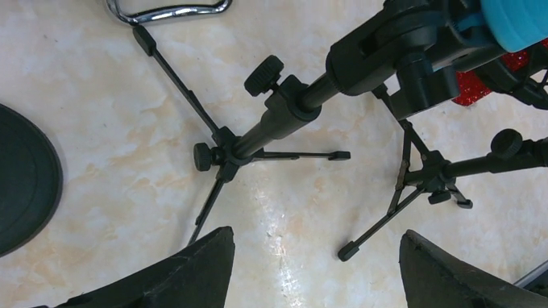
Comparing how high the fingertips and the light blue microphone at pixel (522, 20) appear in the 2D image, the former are lower.
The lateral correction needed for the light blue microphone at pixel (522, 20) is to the right.
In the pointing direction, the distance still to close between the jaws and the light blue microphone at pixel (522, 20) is 4 centimeters.
